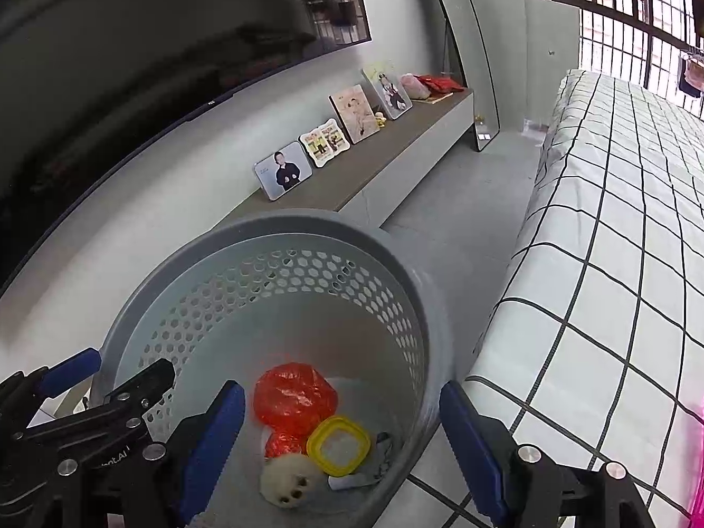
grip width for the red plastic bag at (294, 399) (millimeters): 91
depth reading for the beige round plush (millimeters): 332
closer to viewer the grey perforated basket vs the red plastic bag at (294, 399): grey perforated basket
